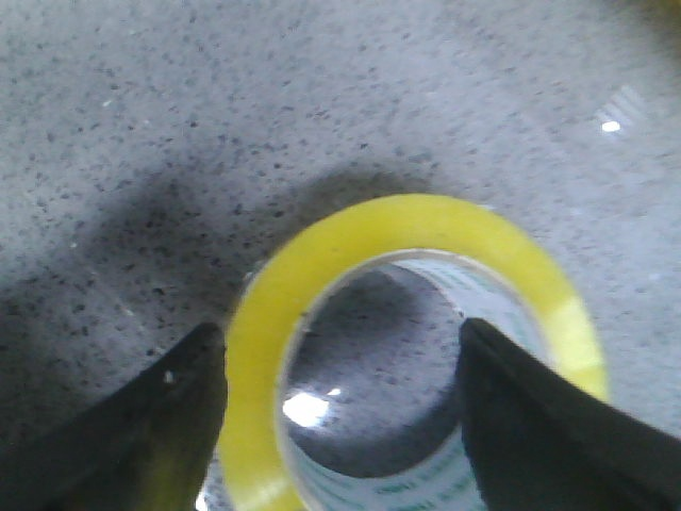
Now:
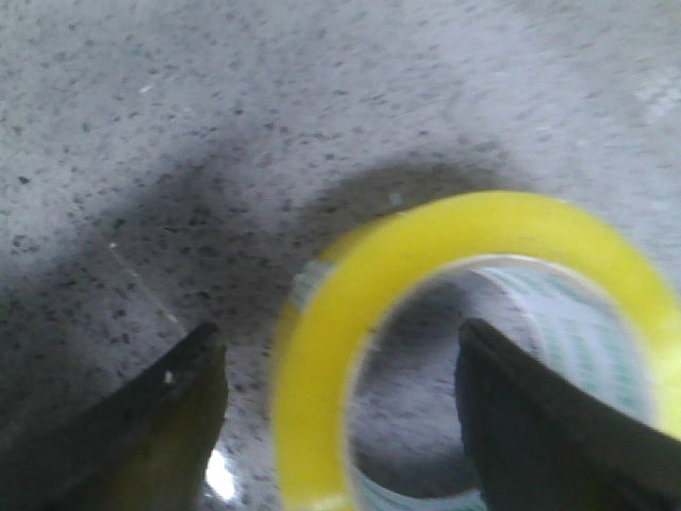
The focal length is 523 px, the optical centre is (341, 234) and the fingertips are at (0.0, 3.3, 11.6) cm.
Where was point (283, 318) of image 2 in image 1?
[231, 311]
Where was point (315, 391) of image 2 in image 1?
[254, 367]
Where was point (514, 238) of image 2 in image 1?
[431, 235]
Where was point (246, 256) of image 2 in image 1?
[199, 255]
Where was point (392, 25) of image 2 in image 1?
[335, 49]
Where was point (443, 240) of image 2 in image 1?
[369, 234]
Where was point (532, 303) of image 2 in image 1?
[458, 297]
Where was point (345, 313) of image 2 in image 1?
[281, 299]
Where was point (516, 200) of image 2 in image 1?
[434, 201]
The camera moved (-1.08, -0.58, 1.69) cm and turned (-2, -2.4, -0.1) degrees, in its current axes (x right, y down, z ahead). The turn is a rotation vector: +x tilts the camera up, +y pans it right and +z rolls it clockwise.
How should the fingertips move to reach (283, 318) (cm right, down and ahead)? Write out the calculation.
Match in image 1: (231, 311)
Lens distortion: small
Corrected for the turn = (231, 311) rotated by (2, 2.4, 0.1) degrees = (254, 292)
Shift in x = 254 - 283 = -29 px
Pixels from centre = 254 - 341 = -87 px
Depth = (focal length * move right - pixels from centre * move ahead) / shift = (523 * (-1.08) - (-87) * 1.69) / (-29) = (-564.84 - (-147.03)) / (-29) = -417.81 / (-29) = 14.4 cm
Right of the camera = (x - centre x) * depth / focal length = (283 - 341) * 14.4 / 523 = -1.6 cm
Down from the camera = (y - centre y) * depth / focal length = (318 - 234) * 14.4 / 523 = 2.3 cm
From the fingertips = (right, down, depth) - fingertips = (-1.6, 2.3, 14.4) - (0.0, 3.3, 11.6) = (-1.6, -1.0, 2.8) cm
If I closed now, would that point be between the fingertips? no
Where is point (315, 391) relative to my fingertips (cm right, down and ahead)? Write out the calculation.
Match in image 1: (254, 367)
Lens distortion: small
Corrected for the turn = (254, 367) rotated by (2, 2.4, 0.1) degrees = (277, 347)
Shift in y = 347 - 391 = -44 px
Pixels from centre = 347 - 234 = 113 px
Depth = (focal length * move down - pixels from centre * move ahead) / shift = (523 * (-0.58) - 113 * 1.69) / (-44) = (-303.34 - 190.97) / (-44) = -494.31 / (-44) = 11.2 cm
Right of the camera = (x - centre x) * depth / focal length = (315 - 341) * 11.2 / 523 = -0.6 cm
Down from the camera = (y - centre y) * depth / focal length = (391 - 234) * 11.2 / 523 = 3.4 cm
From the fingertips = (right, down, depth) - fingertips = (-0.6, 3.4, 11.2) - (0.0, 3.3, 11.6) = (-0.6, 0.1, -0.4) cm
If I closed now, would that point be between the fingertips? yes
